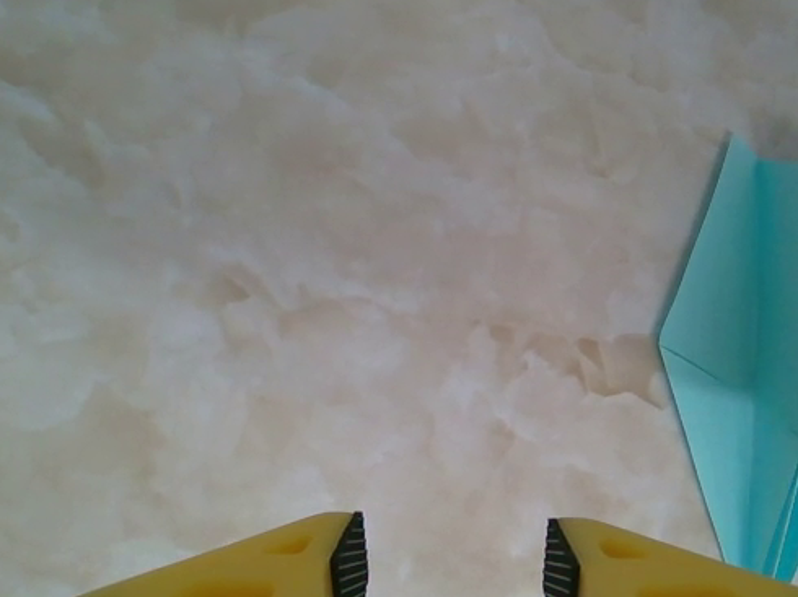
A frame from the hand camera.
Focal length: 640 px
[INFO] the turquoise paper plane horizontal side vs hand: Right.
